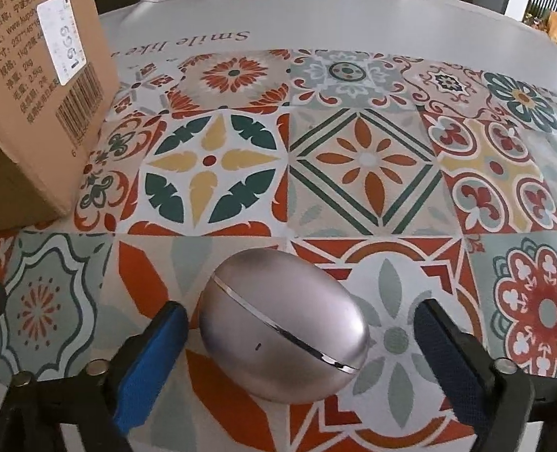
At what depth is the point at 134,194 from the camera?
16.0 cm

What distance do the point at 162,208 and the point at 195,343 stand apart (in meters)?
0.074

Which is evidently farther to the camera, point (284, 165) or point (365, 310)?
point (284, 165)

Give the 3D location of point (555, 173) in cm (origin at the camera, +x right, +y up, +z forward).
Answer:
(20.6, 3.8, 15.5)

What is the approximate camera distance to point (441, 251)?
0.132 meters

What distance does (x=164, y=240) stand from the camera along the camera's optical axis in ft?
0.471

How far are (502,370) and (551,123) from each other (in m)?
0.270

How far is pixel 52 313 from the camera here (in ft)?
0.407

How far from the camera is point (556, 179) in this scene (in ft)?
0.498

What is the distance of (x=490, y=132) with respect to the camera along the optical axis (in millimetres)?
176

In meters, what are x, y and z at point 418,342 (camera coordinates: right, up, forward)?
(0.053, -0.045, 0.101)

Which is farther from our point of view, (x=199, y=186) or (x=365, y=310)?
(x=199, y=186)

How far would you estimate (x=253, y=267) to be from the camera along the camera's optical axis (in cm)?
10.4

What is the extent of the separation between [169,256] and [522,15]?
2812 millimetres

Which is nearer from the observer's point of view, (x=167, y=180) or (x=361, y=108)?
(x=167, y=180)

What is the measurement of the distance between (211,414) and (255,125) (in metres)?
0.161

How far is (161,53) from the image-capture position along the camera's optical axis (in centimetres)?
25.7
